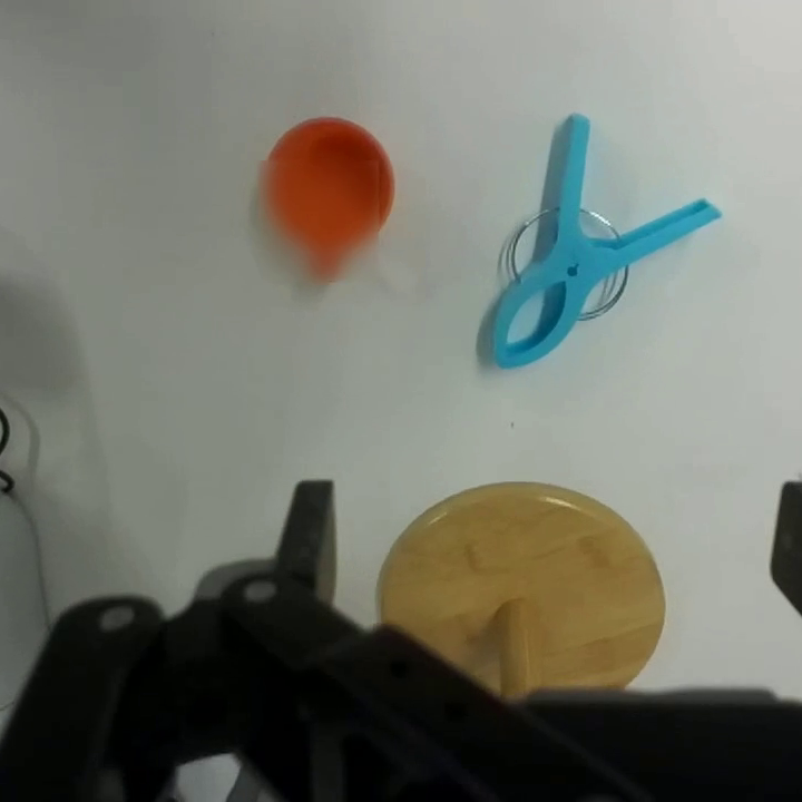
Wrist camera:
The real width of the orange-red cup @ <328, 183> is roughly 59 millimetres.
A straight line from the blue clamp @ <584, 261> to the orange-red cup @ <328, 183> would be 123 millimetres long.
In this photo, of the table @ <178, 368> and the orange-red cup @ <328, 183>, the more distant one is the table.
The blue clamp @ <584, 261> lies at roughly 381 millimetres from the camera.
